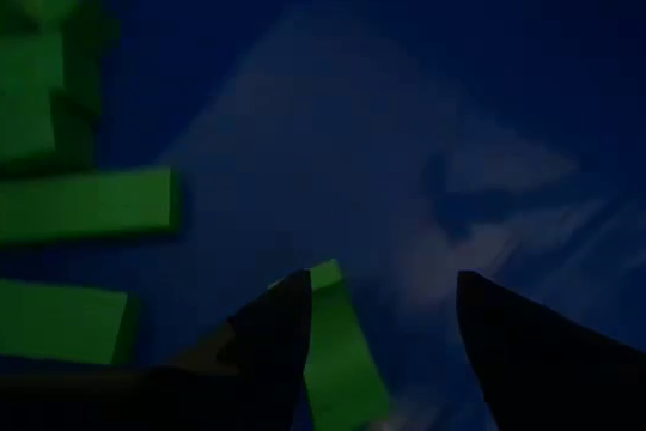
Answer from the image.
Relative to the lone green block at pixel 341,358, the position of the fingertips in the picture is higher.
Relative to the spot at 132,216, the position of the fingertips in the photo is lower.
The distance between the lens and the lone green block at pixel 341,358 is 15.4 cm.
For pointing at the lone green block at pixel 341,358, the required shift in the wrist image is down.
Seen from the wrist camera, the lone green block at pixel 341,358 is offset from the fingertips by 1.5 cm left.
